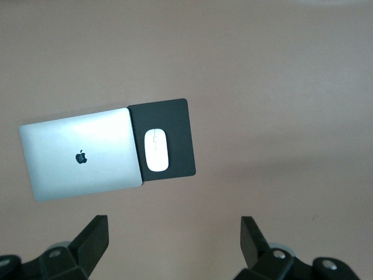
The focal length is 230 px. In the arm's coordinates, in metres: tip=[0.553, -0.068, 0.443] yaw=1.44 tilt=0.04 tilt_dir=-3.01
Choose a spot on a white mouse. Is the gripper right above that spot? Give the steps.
White mouse: at (156, 149)
Going straight down, the gripper lands at: (186, 158)
Error right in the picture ≈ -0.077 m
Error up in the picture ≈ 0.025 m
Picture right, in the arm's axes = (cos(yaw), sin(yaw)) = (cos(1.44), sin(1.44)) = (0.130, 0.991)
Picture up, in the arm's axes = (-sin(yaw), cos(yaw)) = (-0.991, 0.130)
Move = error right × picture right + error up × picture up = -0.077 × (0.130, 0.991) + 0.025 × (-0.991, 0.130) = (-0.035, -0.073) m
Target = tip + move = (0.553, -0.068) + (-0.035, -0.073) = (0.518, -0.141) m
Distance to move = √((-0.035)² + (-0.073)²) = 0.081 m
Lined up (within 0.02 m)? 0.081 ≥ 0.02, so no
